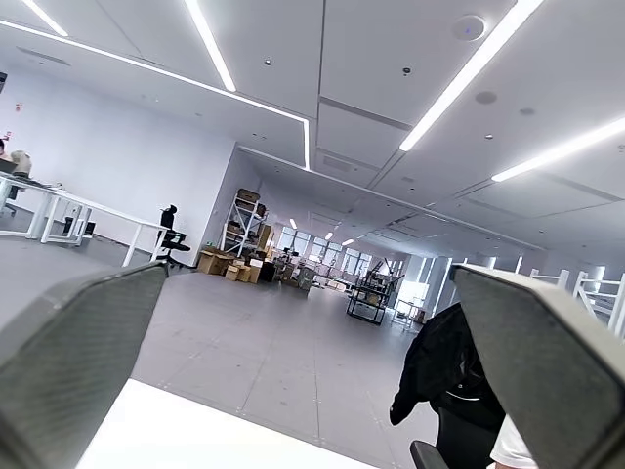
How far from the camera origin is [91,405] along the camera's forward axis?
0.061m

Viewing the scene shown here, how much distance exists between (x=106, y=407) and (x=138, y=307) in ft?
0.077

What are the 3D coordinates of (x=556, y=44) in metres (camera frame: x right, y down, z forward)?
(1.439, -1.221, 1.715)

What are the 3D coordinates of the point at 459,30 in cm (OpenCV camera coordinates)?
(90.1, -135.0, 180.7)

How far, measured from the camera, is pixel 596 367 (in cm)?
4.7

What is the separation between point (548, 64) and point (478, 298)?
2578 millimetres

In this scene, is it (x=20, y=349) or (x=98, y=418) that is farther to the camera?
(x=98, y=418)

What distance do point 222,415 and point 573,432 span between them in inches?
18.17

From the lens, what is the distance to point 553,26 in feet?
5.342

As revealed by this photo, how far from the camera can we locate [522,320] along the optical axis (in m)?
0.063

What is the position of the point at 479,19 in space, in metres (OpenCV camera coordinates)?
(0.965, -1.345, 1.702)

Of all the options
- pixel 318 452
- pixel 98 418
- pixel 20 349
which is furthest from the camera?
pixel 318 452

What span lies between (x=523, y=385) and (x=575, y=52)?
2.545m

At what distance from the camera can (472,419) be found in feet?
3.060

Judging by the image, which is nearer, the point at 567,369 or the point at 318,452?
the point at 567,369

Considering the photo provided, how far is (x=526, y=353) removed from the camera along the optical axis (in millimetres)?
62

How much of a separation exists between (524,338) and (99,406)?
0.092 m

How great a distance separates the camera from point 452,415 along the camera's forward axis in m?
0.963

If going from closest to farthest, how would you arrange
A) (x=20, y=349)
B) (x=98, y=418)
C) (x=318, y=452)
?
(x=20, y=349), (x=98, y=418), (x=318, y=452)

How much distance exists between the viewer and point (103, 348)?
0.064 metres

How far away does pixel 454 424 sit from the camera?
3.115 feet
